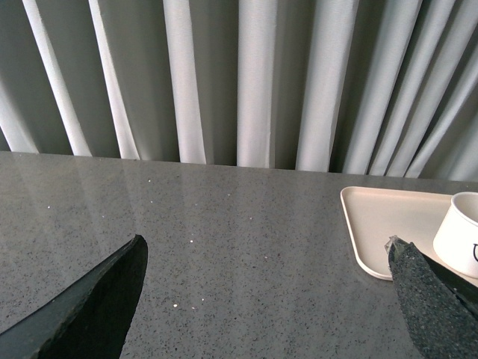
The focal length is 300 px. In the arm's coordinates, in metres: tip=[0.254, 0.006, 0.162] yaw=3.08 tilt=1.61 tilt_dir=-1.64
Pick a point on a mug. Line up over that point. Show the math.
Mug: pixel (455, 242)
Going straight down, the gripper lands: below the picture
Offset right in the picture ≈ 0.278 m
Offset up in the picture ≈ 0.220 m
Picture right, in the arm's axes = (cos(yaw), sin(yaw)) = (cos(3.08), sin(3.08)) = (-0.998, 0.062)
Picture up, in the arm's axes = (-sin(yaw), cos(yaw)) = (-0.062, -0.998)
Move = offset right × picture right + offset up × picture up = 0.278 × (-0.998, 0.062) + 0.220 × (-0.062, -0.998) = (-0.291, -0.202) m
Target = tip + move = (0.254, 0.006) + (-0.291, -0.202) = (-0.037, -0.196) m
Length of the move = √((-0.291)² + (-0.202)²) = 0.354 m
Already lined up (within 0.02 m)? 0.354 ≥ 0.02, so no
